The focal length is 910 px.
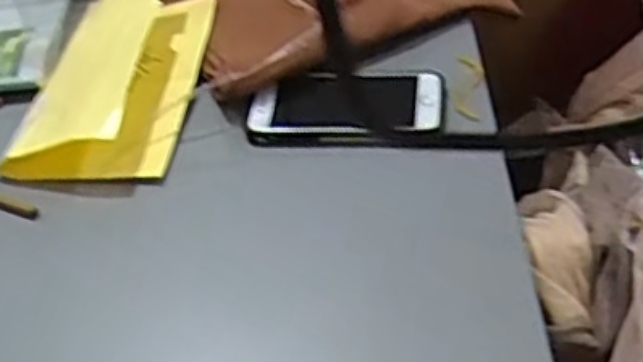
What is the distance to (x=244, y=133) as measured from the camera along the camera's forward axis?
25.54 inches

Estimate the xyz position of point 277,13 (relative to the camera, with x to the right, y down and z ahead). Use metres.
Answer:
(-0.035, -0.130, 0.708)

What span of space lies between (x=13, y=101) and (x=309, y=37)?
237 millimetres

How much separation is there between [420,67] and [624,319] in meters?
0.241

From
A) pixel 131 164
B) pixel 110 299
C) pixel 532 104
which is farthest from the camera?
pixel 532 104

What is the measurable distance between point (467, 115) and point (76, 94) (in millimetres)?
289

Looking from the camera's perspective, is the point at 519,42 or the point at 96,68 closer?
the point at 96,68

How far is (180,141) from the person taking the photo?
2.120 feet

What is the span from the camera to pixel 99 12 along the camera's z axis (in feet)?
2.468

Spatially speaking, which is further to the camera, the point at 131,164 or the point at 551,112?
the point at 551,112

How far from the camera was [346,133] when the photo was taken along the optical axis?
634 millimetres

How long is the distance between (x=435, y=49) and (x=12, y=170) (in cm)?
32.8

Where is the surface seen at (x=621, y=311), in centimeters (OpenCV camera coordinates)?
(22.3, 9.7, 69.1)

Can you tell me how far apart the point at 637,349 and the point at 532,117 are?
401 mm

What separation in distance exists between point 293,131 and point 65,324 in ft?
0.667

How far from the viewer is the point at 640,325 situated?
26.86 inches

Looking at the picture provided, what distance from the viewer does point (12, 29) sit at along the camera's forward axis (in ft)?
2.472

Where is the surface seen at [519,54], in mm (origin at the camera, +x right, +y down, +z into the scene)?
(203, -131, 950)

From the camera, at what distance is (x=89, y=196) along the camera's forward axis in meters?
0.627

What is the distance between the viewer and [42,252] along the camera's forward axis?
599 millimetres

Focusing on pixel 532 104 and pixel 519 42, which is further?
pixel 532 104

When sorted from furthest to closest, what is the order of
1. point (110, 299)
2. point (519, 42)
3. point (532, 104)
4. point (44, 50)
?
point (532, 104) > point (519, 42) > point (44, 50) > point (110, 299)

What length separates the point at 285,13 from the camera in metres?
0.703
